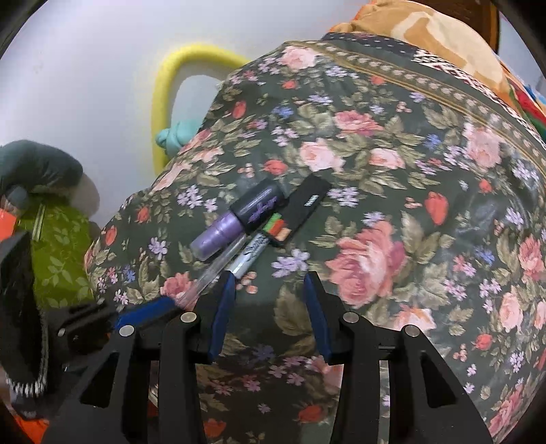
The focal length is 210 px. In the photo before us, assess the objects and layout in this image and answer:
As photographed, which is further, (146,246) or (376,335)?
(146,246)

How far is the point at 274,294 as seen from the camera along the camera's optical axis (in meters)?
0.14

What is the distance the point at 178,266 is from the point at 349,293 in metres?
0.15

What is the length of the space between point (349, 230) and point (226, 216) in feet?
0.31

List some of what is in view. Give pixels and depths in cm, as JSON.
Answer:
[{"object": "black stick", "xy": [300, 210], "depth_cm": 17.0}, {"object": "floral cloth", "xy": [410, 171], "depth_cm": 15.7}, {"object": "marker", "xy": [249, 254], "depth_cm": 16.0}]

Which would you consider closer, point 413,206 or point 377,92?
point 413,206

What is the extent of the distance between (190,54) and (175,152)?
1.307ft

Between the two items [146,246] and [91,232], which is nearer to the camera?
[146,246]

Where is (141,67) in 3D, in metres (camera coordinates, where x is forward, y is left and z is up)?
(0.493, 0.449, 0.570)

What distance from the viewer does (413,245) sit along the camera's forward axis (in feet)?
0.41

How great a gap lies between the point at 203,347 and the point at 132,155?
2.920 feet

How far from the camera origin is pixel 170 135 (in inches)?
22.97

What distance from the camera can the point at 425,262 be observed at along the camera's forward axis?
0.13m

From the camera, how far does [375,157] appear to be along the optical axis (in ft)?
0.58

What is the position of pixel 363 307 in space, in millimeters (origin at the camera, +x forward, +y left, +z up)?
(129, -69, -57)

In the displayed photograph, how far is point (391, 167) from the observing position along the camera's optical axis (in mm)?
163

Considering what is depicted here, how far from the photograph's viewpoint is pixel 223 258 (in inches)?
6.68

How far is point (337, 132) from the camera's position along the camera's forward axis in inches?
8.30
